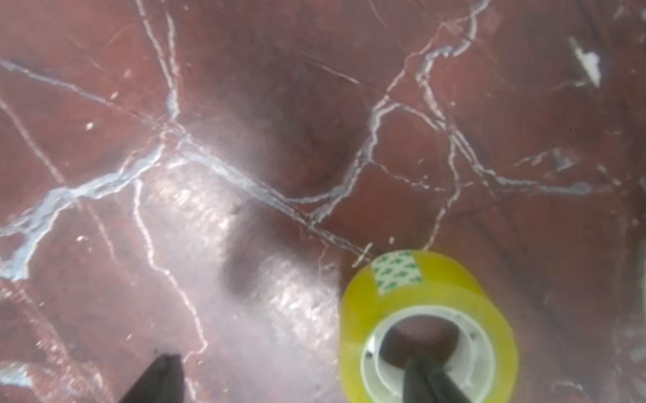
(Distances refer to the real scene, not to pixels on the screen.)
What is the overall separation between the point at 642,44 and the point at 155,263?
0.152 metres

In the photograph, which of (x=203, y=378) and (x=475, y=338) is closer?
(x=475, y=338)

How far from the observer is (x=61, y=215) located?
4.61 inches

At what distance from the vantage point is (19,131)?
109 millimetres

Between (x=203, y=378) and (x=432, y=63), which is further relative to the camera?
(x=203, y=378)

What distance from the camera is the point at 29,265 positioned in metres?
0.123

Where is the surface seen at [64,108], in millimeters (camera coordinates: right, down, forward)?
(-80, -27, 107)

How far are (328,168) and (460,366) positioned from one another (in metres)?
0.067

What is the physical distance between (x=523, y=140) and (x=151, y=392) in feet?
0.363

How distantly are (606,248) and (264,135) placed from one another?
0.105 m

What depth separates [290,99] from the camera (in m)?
0.106

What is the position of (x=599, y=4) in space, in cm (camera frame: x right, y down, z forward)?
(7.1, -4.8, 9.9)

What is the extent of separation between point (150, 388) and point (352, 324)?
0.055 m

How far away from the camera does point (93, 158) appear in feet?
0.365

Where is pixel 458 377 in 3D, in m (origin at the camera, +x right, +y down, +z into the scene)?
(0.039, 0.048, 0.120)

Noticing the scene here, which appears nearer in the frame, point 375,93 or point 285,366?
point 375,93

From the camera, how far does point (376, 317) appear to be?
10.7 centimetres

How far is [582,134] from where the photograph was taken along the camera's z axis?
109mm

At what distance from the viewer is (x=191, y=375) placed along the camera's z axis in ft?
0.441

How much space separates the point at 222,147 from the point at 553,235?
10.1 cm

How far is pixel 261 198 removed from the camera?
0.377 feet
